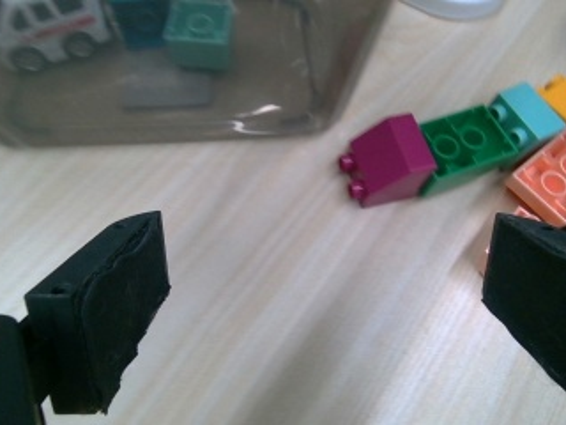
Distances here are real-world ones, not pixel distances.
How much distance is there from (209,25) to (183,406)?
0.619 feet

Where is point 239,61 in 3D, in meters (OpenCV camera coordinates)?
(-0.026, -0.090, 0.229)

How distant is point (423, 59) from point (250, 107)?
0.117 metres

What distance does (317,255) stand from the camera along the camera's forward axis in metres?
0.185

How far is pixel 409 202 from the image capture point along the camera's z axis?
19.9cm

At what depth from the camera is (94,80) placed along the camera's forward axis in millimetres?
213

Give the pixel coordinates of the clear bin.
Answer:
(306, 107)

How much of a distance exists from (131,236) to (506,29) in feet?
0.936

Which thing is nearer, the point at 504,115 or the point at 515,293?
the point at 515,293

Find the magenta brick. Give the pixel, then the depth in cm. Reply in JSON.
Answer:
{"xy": [391, 158], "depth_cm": 17.7}

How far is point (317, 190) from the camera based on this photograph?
0.200 meters

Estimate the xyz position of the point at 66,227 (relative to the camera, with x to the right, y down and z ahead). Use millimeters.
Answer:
(-104, 7, 187)

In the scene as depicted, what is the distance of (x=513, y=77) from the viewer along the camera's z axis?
0.239m

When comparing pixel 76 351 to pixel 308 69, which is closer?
pixel 76 351

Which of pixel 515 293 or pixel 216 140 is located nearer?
pixel 515 293

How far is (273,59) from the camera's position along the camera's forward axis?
23.3cm

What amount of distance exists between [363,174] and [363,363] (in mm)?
87

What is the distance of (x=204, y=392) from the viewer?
0.159m

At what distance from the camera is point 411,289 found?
0.589ft
